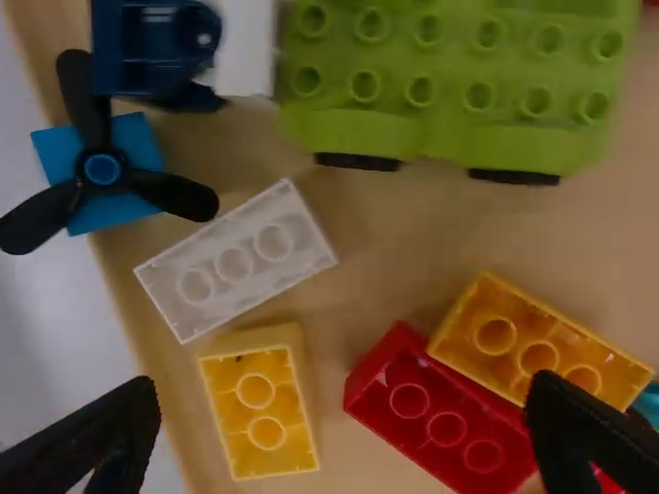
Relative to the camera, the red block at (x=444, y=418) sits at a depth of 13.8 centimetres.
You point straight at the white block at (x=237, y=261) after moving 3.7 centimetres to the left and 0.5 centimetres up.
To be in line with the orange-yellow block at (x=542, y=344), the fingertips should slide 6.7 centimetres to the right.
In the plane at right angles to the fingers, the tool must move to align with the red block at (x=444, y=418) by 3.6 centimetres to the right and 4.0 centimetres down.
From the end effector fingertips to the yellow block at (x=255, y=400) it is 6.0 centimetres.
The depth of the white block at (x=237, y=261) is 14.6 centimetres.
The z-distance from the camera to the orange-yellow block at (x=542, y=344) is 13.3 centimetres.
